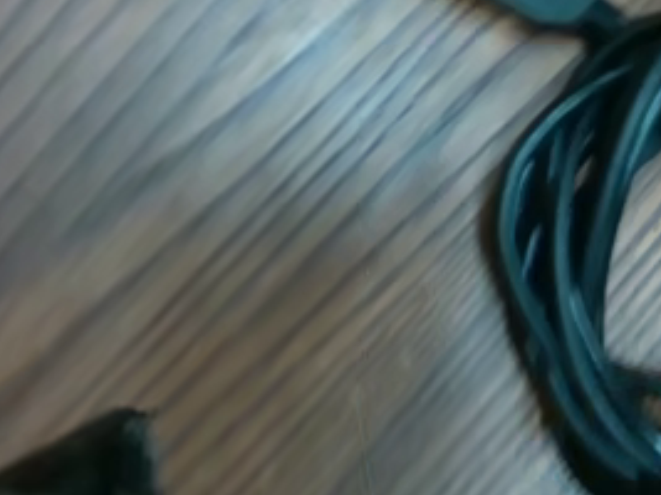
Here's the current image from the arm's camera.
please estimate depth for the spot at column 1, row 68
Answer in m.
Approximately 0.174 m

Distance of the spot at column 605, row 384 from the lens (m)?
Approximately 0.166 m

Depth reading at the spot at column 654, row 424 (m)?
Approximately 0.171 m

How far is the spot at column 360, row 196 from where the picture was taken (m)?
Approximately 0.174 m

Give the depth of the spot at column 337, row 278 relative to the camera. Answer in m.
Approximately 0.175 m

